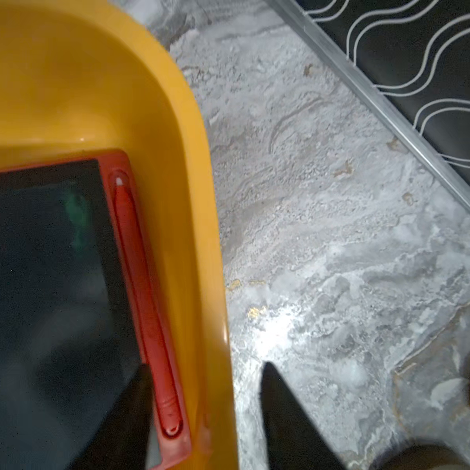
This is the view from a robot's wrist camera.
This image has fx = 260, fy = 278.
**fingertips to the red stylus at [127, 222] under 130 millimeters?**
yep

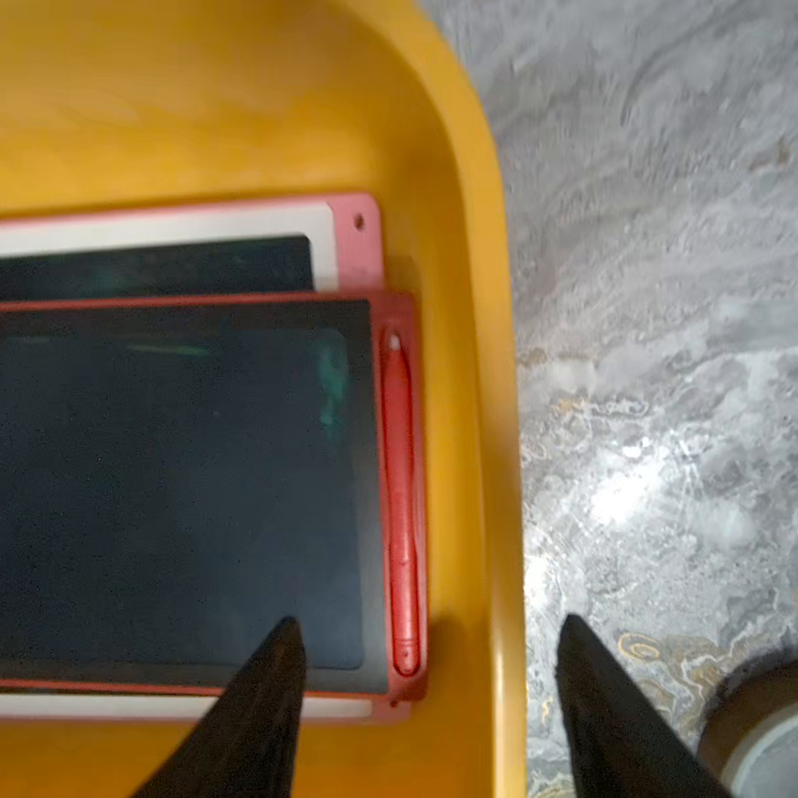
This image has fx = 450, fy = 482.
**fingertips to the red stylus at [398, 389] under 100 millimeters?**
yep

